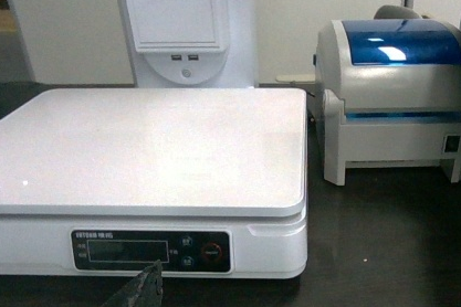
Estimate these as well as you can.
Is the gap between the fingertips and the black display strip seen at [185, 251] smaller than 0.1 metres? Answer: Nope
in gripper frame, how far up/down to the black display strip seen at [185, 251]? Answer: Down 0.165 metres
